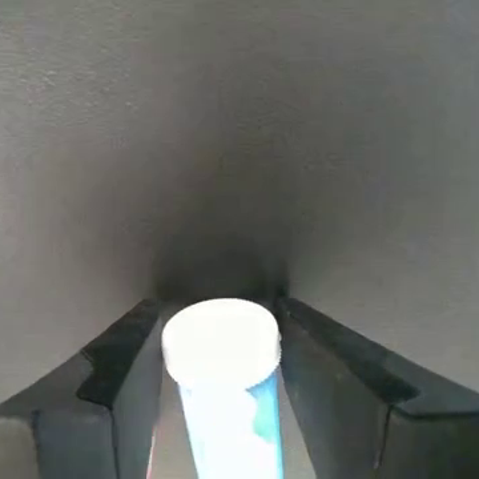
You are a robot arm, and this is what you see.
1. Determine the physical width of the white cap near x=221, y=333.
2.4cm
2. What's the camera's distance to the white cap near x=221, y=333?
9.4cm
